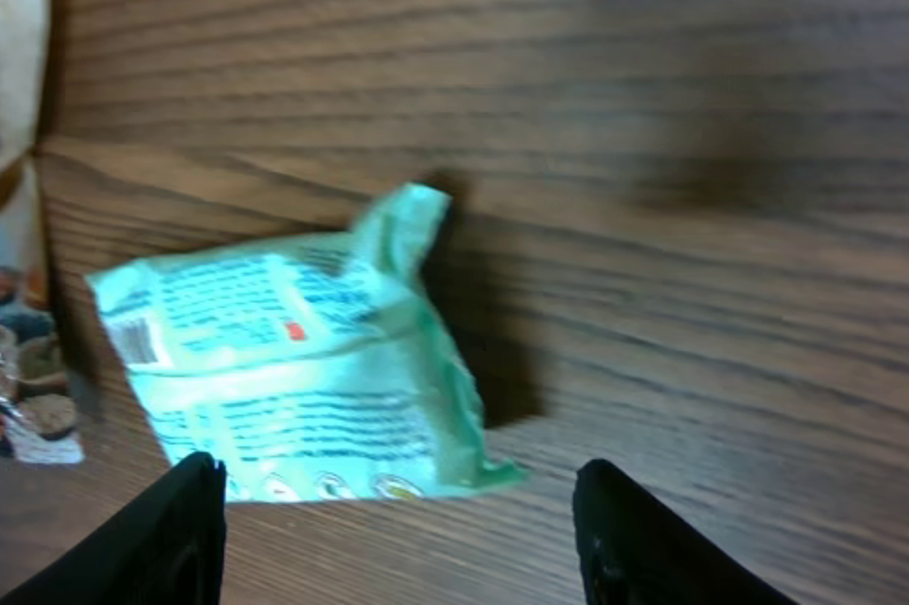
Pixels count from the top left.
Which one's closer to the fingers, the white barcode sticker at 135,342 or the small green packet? In the comparison of the white barcode sticker at 135,342 and the small green packet, the gripper's nearest is the small green packet.
